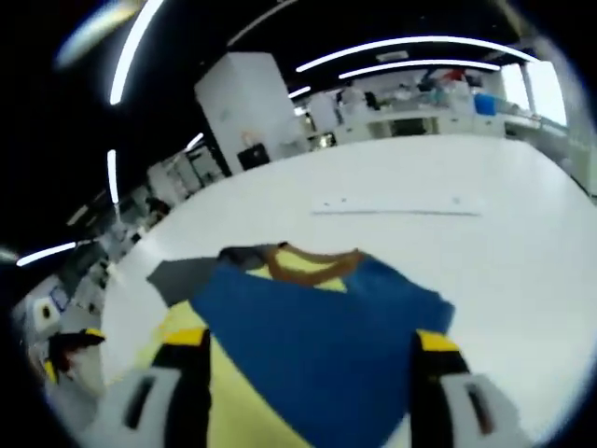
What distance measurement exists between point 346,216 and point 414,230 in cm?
11.9

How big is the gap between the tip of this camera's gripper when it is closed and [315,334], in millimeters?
43

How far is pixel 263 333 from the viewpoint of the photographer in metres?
0.18

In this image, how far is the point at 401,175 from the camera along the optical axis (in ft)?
1.22

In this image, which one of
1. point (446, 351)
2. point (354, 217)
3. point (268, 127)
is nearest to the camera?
point (446, 351)

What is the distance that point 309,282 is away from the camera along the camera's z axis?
0.704 feet

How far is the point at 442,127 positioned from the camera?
4.503ft

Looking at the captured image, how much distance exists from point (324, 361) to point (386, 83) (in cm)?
675.0

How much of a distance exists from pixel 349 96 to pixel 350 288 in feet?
14.23

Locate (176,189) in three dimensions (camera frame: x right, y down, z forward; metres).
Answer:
(-4.002, -1.595, 4.861)

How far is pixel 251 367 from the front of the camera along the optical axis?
15.0 centimetres

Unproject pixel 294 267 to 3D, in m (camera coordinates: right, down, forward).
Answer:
(-0.017, 0.033, 0.243)

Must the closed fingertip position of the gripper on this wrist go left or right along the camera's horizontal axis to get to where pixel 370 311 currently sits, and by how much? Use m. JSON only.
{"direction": "right", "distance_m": 0.045}

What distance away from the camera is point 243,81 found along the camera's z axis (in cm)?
194.6

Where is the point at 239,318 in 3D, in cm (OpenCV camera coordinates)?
(-7.9, 8.9, 20.3)

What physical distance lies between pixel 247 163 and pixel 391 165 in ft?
8.06

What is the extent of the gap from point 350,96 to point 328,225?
420.0 cm

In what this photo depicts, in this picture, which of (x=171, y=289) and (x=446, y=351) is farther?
(x=171, y=289)

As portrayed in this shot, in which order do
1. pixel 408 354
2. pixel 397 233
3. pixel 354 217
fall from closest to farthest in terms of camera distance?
pixel 408 354
pixel 397 233
pixel 354 217

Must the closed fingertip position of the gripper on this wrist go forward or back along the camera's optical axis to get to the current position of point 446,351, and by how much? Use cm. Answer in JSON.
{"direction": "back", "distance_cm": 6.1}

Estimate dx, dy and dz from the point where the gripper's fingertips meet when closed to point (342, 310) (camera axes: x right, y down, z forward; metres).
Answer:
(0.021, 0.009, 0.044)

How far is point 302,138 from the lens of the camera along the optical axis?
229.3 cm

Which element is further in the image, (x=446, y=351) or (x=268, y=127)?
(x=268, y=127)

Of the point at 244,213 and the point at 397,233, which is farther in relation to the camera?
the point at 244,213

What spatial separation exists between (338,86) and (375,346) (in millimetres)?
6533

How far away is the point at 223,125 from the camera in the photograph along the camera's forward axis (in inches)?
96.61

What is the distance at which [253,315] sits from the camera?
0.20 m
